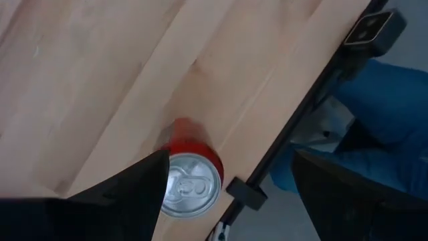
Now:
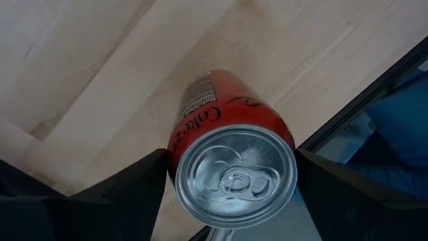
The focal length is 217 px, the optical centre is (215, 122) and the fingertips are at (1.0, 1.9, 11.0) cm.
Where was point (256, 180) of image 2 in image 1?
[197, 184]
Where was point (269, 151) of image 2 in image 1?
[203, 167]
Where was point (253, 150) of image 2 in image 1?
[193, 167]
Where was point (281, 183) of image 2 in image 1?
[214, 184]
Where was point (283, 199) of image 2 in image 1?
[216, 194]
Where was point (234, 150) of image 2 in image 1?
[181, 168]
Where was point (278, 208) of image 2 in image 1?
[214, 201]
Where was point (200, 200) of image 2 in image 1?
[167, 202]
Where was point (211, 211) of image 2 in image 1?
[175, 209]
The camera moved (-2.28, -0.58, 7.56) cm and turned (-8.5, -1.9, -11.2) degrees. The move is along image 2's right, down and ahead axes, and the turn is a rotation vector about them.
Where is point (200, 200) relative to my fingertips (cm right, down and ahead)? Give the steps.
Same point in image 1: (167, 202)
Lens distortion: small
Without the rotation = (167, 202) rotated by (8.5, 1.9, 11.2) degrees = (165, 157)
Shift in y = 157 - 200 = -43 px
Pixels from centre = 157 - 122 = 35 px
Depth = (focal length * move down - pixels from centre * move ahead) / shift = (217 * (-0.58) - 35 * 7.56) / (-43) = (-125.86 - 264.6) / (-43) = -390.46 / (-43) = 9.1 cm
Right of the camera = (x - centre x) * depth / focal length = (200 - 215) * 9.1 / 217 = -0.6 cm
Down from the camera = (y - centre y) * depth / focal length = (200 - 122) * 9.1 / 217 = 3.3 cm
From the fingertips = (right, down, depth) - fingertips = (-0.6, 3.3, 9.1) - (1.0, 1.9, 11.0) = (-1.6, 1.4, -1.9) cm
Between the fingers? yes
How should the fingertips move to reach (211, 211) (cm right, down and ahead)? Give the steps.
Same point in image 1: (175, 209)
Lens distortion: small
Without the rotation = (175, 209) rotated by (8.5, 1.9, 11.2) degrees = (172, 165)
Shift in y = 165 - 211 = -46 px
Pixels from centre = 165 - 122 = 43 px
Depth = (focal length * move down - pixels from centre * move ahead) / shift = (217 * (-0.58) - 43 * 7.56) / (-46) = (-125.86 - 325.08) / (-46) = -450.94 / (-46) = 9.8 cm
Right of the camera = (x - centre x) * depth / focal length = (211 - 215) * 9.8 / 217 = -0.2 cm
Down from the camera = (y - centre y) * depth / focal length = (211 - 122) * 9.8 / 217 = 4.0 cm
From the fingertips = (right, down, depth) - fingertips = (-0.2, 4.0, 9.8) - (1.0, 1.9, 11.0) = (-1.2, 2.1, -1.2) cm
Between the fingers? maybe
